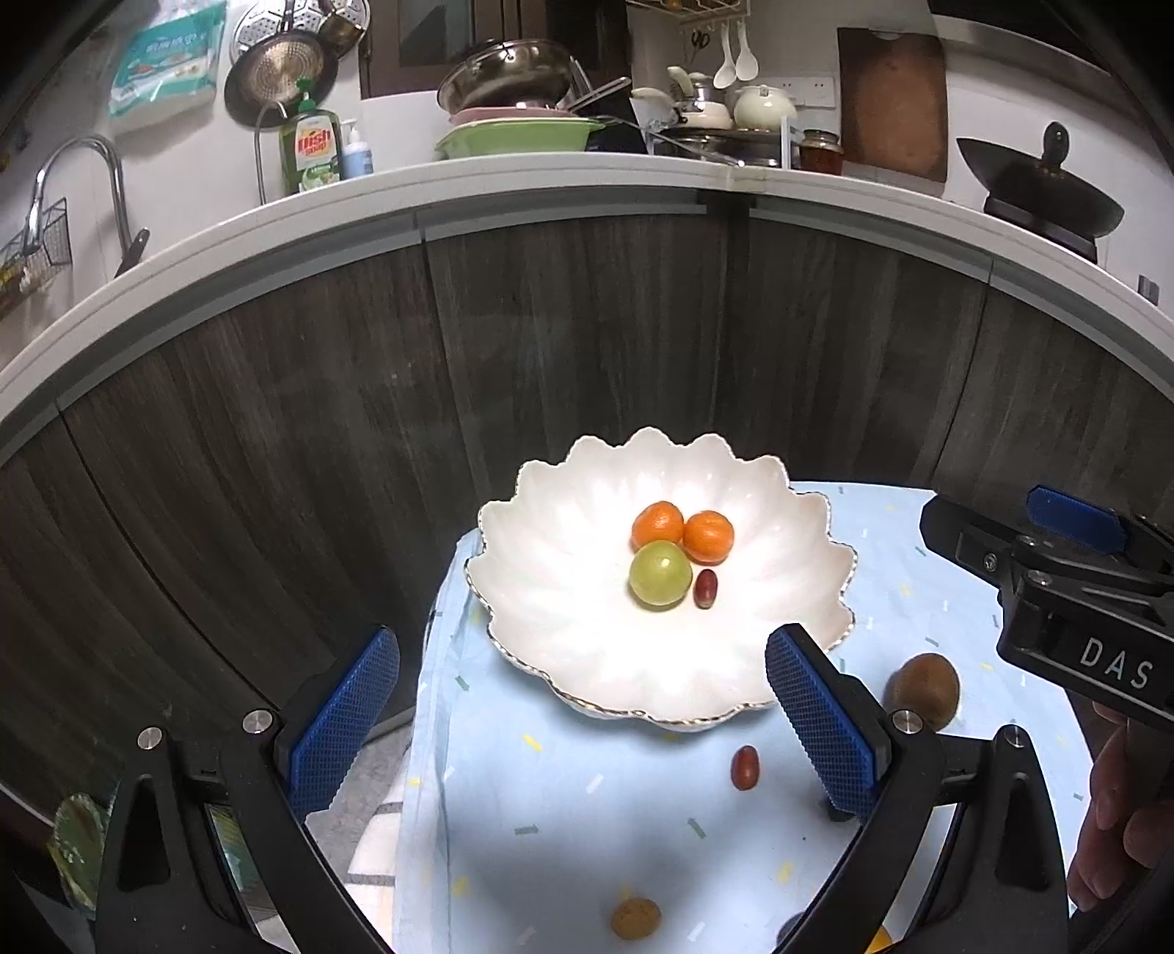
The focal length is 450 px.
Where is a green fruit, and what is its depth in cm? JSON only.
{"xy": [660, 575], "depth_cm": 31.8}
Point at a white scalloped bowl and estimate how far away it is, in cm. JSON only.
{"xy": [777, 587], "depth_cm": 34.0}
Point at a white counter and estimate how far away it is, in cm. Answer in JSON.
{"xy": [513, 175], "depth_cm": 34.1}
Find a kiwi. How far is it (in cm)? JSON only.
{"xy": [922, 690], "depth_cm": 22.0}
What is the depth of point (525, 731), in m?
0.269
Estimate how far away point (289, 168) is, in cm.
48.9
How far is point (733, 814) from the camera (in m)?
0.217
